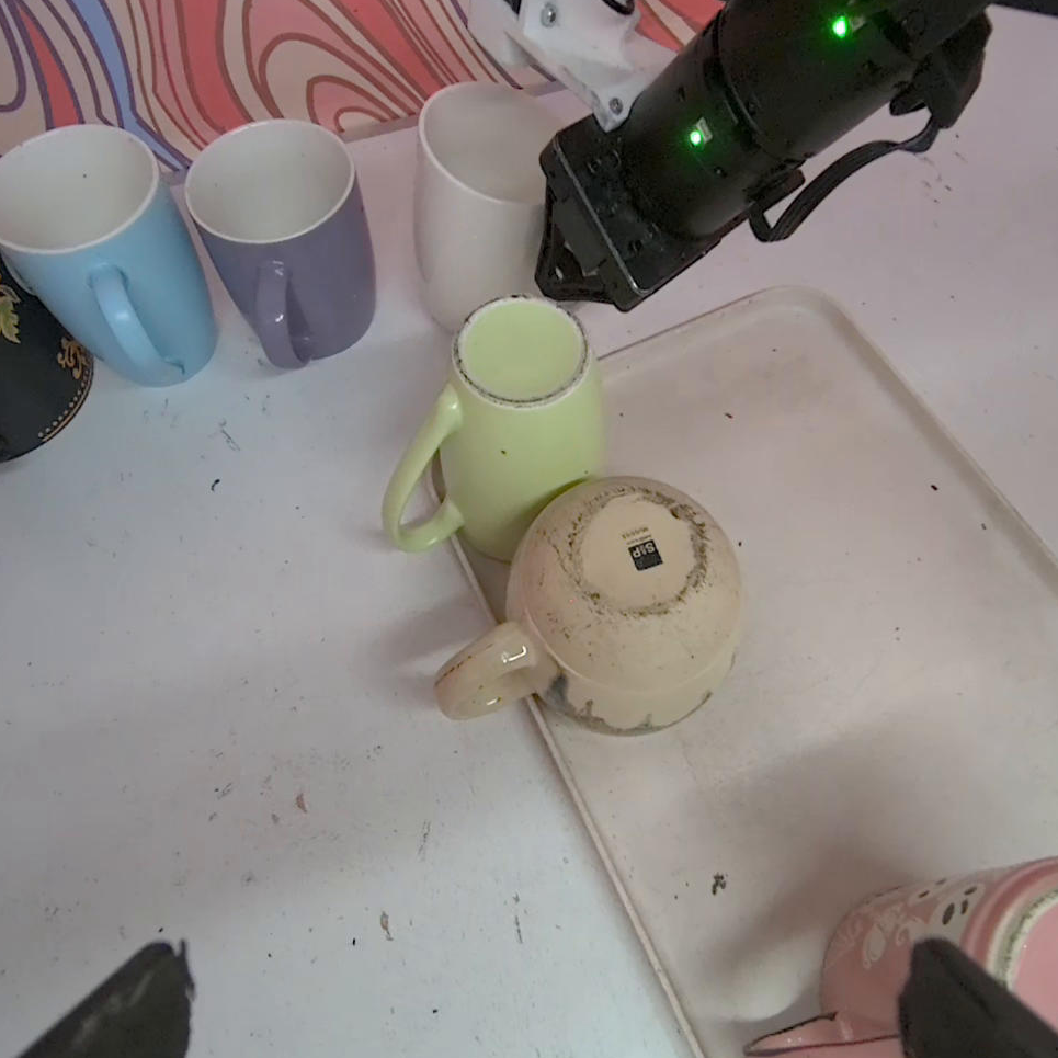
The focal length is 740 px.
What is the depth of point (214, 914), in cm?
31.4
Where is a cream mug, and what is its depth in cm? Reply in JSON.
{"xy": [615, 634], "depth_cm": 27.1}
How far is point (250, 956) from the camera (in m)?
0.31
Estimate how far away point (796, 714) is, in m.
0.35
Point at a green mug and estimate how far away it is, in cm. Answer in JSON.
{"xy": [512, 429], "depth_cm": 30.0}
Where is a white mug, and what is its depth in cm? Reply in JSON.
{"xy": [484, 223], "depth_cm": 36.1}
